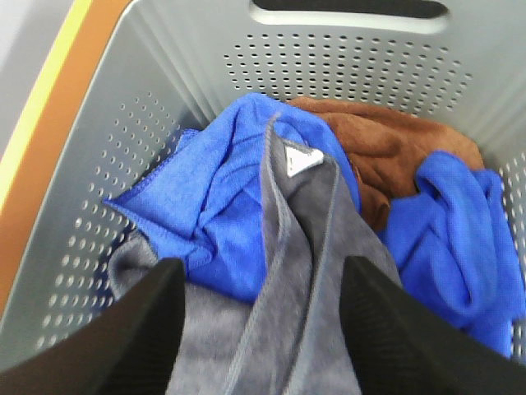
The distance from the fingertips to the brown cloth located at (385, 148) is 0.223 m.
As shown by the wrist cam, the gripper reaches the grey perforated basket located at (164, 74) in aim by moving up.
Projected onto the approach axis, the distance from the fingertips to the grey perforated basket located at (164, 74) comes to 0.185 m.
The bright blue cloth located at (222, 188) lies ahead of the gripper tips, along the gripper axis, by 0.155 m.
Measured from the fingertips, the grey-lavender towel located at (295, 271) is 0.105 m away.
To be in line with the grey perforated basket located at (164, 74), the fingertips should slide 0.064 m to the left.
